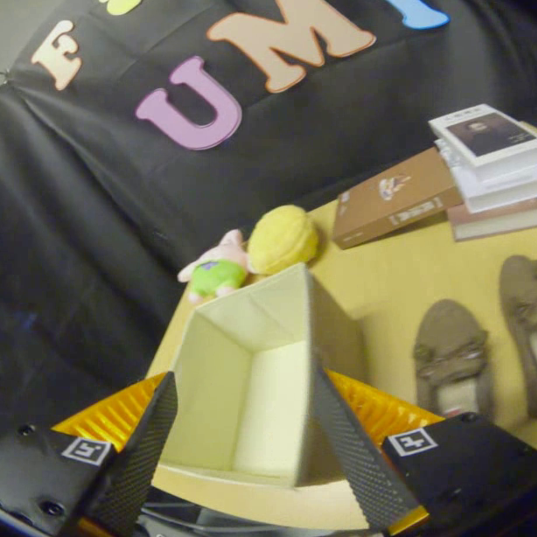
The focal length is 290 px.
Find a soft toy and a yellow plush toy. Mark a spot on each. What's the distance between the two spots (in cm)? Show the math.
Soft toy: pixel (216, 272), depth ≈ 68.7 cm
Yellow plush toy: pixel (282, 243), depth ≈ 57.5 cm
Difference across the image ≈ 16.2 cm
Depth difference = 68.7 - 57.5 = 11.2 cm
Straight-line distance = sqrt(difference across the image^2 + depth difference^2) = sqrt(16.2^2 + 11.2^2) = 19.7 cm
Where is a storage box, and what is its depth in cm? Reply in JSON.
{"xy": [275, 331], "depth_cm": 44.0}
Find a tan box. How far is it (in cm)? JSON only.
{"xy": [410, 191], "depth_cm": 45.3}
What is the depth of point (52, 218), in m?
0.888
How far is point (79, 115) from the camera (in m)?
0.796
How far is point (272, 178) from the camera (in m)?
0.899
